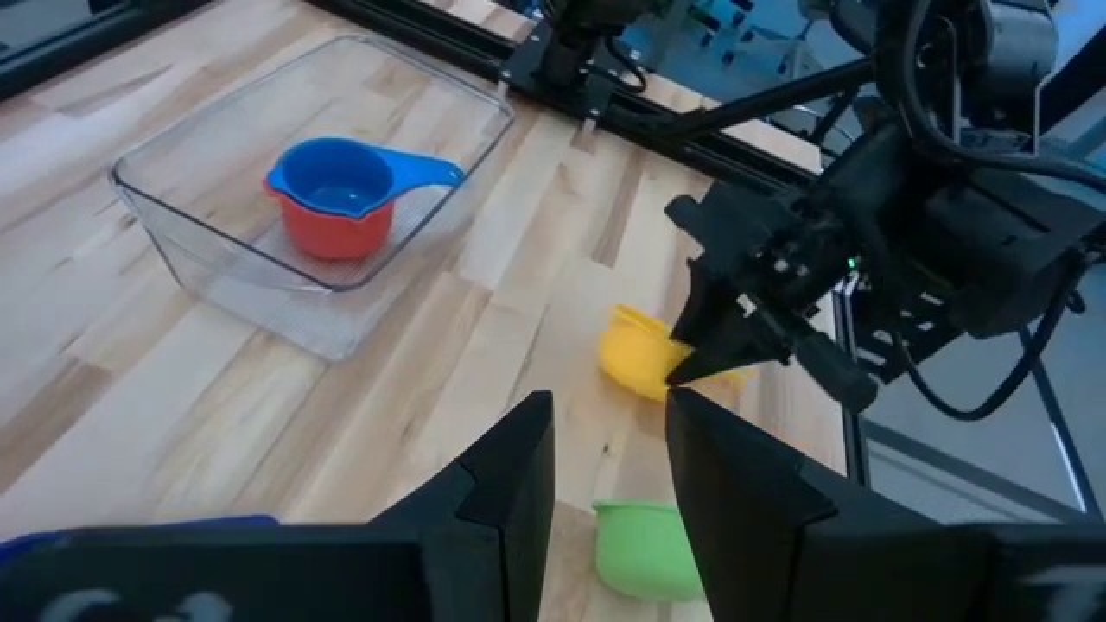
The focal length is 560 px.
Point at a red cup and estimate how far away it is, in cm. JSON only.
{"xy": [327, 228], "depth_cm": 40.7}
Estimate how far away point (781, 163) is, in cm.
70.7
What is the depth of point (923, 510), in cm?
156.7
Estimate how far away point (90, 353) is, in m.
0.339
